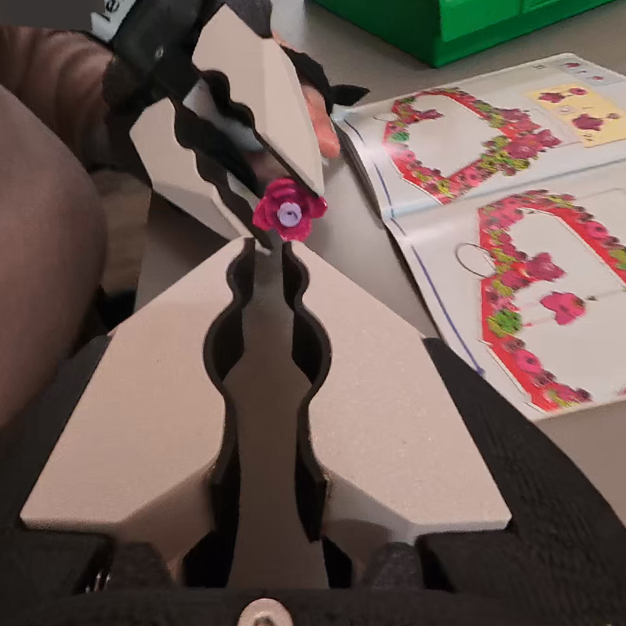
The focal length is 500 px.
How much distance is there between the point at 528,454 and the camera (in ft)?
0.253

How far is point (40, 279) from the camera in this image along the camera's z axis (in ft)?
0.653

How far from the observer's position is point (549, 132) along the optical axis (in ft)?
0.906

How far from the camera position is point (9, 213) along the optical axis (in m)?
0.201

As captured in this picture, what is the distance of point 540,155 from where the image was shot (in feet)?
0.881

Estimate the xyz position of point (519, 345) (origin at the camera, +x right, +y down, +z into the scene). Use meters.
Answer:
(0.080, 0.011, 0.203)

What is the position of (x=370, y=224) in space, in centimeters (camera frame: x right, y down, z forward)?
(2.9, -4.9, 26.7)

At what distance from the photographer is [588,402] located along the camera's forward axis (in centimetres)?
18.5

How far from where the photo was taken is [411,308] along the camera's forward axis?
22.5 cm

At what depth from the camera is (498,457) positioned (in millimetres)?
76

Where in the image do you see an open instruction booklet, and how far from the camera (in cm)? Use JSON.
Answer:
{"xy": [575, 240], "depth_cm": 22.8}
